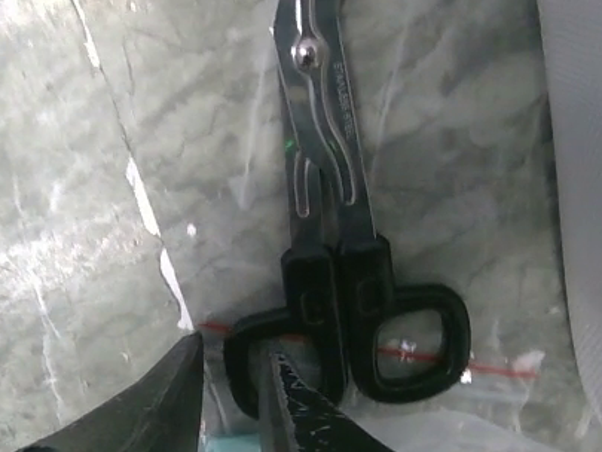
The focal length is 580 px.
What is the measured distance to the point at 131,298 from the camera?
143 millimetres

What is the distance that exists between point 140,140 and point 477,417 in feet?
0.384

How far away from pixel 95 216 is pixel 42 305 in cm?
2.8

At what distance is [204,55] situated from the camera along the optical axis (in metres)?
0.127

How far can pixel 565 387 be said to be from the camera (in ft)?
0.535

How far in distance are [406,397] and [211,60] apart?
0.098 metres

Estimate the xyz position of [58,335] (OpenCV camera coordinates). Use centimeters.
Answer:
(-6.2, 2.8, 14.4)

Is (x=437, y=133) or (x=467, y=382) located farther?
(x=467, y=382)

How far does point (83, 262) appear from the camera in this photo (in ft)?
0.454

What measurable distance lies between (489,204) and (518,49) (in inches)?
1.36

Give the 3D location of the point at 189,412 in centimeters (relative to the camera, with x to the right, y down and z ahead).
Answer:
(-2.5, 4.3, 12.8)

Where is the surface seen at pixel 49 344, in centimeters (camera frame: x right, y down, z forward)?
(-6.5, 3.1, 14.4)

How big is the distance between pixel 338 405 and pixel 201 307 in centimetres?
4.5

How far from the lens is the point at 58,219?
0.135m

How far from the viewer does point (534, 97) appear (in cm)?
13.7

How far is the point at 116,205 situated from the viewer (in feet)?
0.443

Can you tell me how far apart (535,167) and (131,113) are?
94 mm

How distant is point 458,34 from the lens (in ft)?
0.431

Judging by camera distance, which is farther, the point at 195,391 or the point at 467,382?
the point at 467,382

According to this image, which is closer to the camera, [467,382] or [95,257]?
[95,257]

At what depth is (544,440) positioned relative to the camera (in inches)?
6.63
